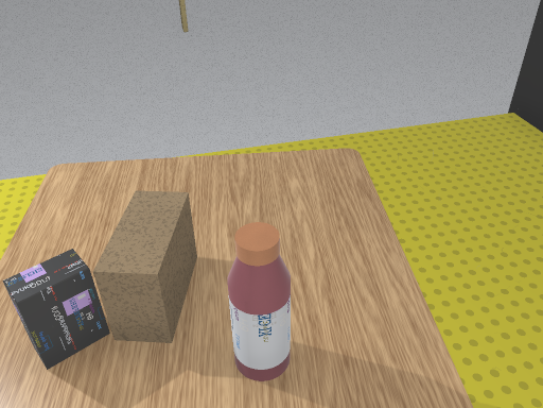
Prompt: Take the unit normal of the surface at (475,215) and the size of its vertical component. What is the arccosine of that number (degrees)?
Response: 0°

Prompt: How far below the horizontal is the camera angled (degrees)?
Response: 36°

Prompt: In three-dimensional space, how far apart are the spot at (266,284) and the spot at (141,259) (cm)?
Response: 11.1 cm

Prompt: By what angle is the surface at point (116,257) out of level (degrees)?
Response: 0°

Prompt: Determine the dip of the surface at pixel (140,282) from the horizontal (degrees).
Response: 90°

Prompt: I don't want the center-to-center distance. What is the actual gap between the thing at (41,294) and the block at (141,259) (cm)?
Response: 0.5 cm

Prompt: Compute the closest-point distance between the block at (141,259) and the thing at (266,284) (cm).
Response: 5.5 cm

